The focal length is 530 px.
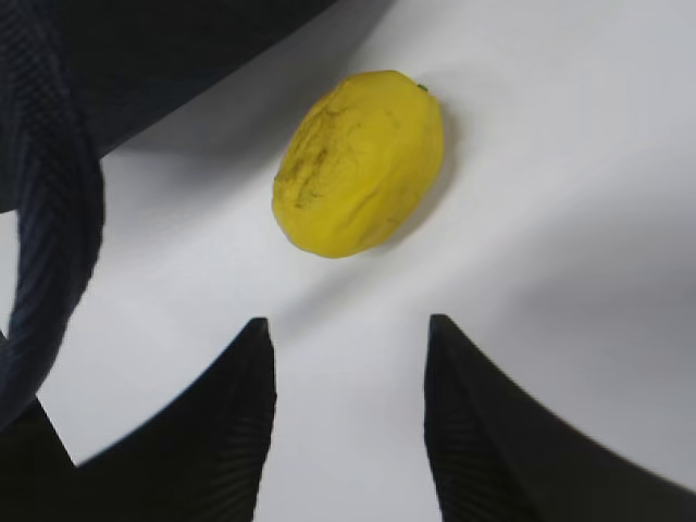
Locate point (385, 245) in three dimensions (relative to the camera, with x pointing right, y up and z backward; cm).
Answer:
(1.4, -0.2, -20.8)

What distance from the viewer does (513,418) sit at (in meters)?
0.078

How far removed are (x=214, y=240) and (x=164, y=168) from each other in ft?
0.131

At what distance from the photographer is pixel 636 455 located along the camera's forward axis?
0.185 meters

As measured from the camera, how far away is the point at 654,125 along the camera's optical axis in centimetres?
17.4

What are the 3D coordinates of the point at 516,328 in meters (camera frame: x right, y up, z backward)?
(0.060, -0.032, -0.194)

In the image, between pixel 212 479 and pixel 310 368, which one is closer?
pixel 212 479

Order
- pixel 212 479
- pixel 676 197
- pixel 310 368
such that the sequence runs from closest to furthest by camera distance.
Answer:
1. pixel 212 479
2. pixel 676 197
3. pixel 310 368

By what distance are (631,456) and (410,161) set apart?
0.419 ft

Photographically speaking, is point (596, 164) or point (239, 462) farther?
point (596, 164)

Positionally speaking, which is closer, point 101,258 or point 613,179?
point 613,179

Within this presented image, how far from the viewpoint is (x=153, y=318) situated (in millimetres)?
251

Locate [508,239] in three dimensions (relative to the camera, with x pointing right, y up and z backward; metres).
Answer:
(0.057, 0.001, -0.192)

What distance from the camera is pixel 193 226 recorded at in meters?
0.237

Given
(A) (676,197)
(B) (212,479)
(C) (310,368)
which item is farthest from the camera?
(C) (310,368)

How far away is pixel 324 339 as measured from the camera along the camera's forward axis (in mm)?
221

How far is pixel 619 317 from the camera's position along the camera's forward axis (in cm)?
18.2

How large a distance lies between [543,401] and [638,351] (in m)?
0.037

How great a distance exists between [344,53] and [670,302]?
0.144 meters

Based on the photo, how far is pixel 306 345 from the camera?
224 mm

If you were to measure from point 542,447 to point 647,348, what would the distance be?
134 mm

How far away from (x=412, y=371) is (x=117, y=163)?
0.161m

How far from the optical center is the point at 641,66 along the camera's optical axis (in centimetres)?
17.4
